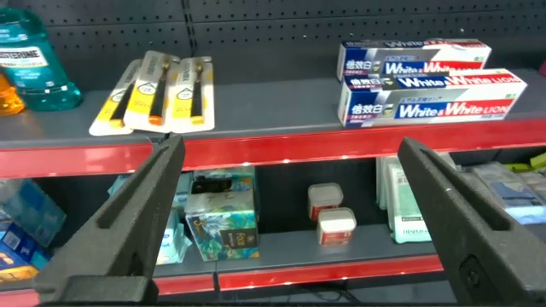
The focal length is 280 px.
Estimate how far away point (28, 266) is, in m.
0.592
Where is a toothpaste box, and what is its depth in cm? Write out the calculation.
Location: (459, 96)
Endpoints: (340, 102), (520, 93)
Apparent span = √((520 - 340)² + (102 - 93)²) = 180 px
Real span ≈ 23.4 cm
Distance from the camera = focal length · real span / apparent span = 280 · 23.4 / 180 = 36.4 cm
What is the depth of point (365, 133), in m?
0.374
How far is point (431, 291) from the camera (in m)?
0.982
